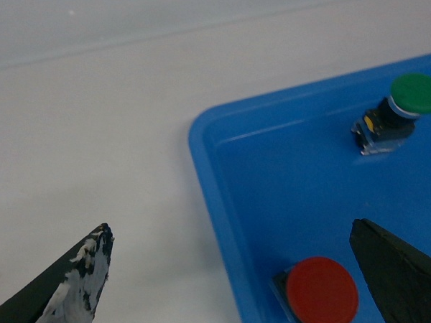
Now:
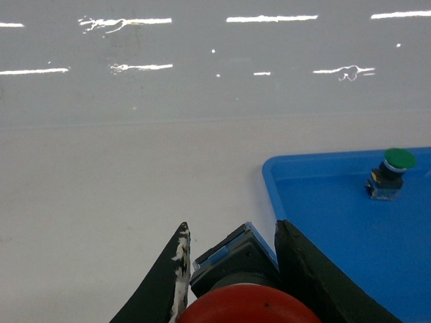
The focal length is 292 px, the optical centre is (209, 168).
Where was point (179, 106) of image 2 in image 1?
[55, 27]
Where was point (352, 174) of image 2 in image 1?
[332, 113]
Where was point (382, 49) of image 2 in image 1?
out of view
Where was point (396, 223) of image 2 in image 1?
[399, 191]
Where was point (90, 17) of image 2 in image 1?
out of view
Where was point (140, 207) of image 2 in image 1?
[3, 229]
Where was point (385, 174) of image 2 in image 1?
[387, 118]
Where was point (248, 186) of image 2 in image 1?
[173, 160]
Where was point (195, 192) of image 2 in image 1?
[91, 184]
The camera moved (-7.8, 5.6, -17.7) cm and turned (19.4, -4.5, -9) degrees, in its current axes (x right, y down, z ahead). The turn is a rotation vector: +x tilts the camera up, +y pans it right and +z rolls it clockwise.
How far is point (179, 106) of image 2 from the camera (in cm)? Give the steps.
Match in image 1: (55, 27)
Lens distortion: small
With the camera's turn undone = (55, 27) rotated by (-19.4, 4.5, 9) degrees = (110, 121)
Parallax in x = 110 − 179 = -69 px
Pixels from centre = 110 − 209 = -99 px
Depth = (focal length × move right − pixels from centre × move ahead) ÷ parallax = (292 × (-7.8) − (-99) × (-17.7)) ÷ (-69) = (-2277.6 − 1752.3) ÷ (-69) = -4029.9 ÷ (-69) = 58.4 cm
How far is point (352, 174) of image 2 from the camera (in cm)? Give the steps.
Match in image 1: (332, 113)
Lens distortion: small
With the camera's turn undone = (332, 113) rotated by (-19.4, 4.5, 9) degrees = (360, 235)
Parallax in y = 235 − 174 = 61 px
Pixels from centre = 235 − 168 = 67 px
Depth = (focal length × move down − pixels from centre × move ahead) ÷ parallax = (292 × 5.6 − 67 × (-17.7)) ÷ 61 = (1635.2 − (-1185.9)) ÷ 61 = 2821.1 ÷ 61 = 46.2 cm
